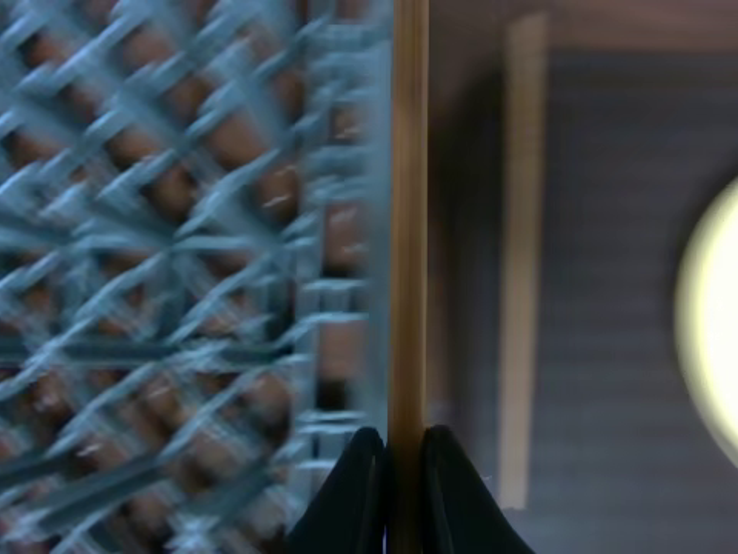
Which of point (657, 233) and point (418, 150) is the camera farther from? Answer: point (657, 233)
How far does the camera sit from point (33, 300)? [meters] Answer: around 0.253 m
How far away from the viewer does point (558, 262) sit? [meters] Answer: around 0.244 m
